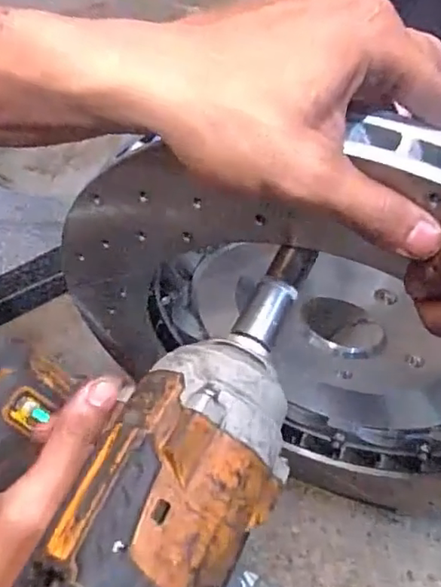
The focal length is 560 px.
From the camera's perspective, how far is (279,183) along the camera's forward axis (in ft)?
0.665

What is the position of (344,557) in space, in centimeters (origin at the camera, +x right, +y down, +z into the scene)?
(10.9, 23.0, 47.2)

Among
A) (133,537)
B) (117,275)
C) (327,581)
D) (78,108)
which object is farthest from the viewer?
(327,581)

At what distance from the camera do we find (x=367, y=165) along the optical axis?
215mm

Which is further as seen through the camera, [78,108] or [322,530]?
[322,530]

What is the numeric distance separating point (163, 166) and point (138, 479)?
0.480ft

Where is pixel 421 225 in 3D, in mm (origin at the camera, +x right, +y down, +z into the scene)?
(81, -27, 218)

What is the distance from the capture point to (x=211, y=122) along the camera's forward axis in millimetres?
201

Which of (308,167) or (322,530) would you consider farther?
(322,530)

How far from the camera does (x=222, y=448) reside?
20.0 centimetres

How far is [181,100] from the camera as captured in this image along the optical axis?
20.0 centimetres

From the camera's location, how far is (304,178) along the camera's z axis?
199mm

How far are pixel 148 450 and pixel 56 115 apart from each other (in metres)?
0.135

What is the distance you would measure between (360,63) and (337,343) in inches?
9.80

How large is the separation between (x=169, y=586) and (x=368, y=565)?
1.148ft

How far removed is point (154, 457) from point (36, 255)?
1.430ft

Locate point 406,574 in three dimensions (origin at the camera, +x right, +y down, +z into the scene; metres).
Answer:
(0.161, 0.242, 0.460)

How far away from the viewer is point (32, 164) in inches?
30.22

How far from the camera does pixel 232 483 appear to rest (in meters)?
0.199

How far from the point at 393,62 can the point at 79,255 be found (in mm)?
232

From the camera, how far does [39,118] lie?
0.235 meters

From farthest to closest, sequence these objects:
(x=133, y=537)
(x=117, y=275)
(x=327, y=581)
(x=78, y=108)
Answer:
(x=327, y=581), (x=117, y=275), (x=78, y=108), (x=133, y=537)
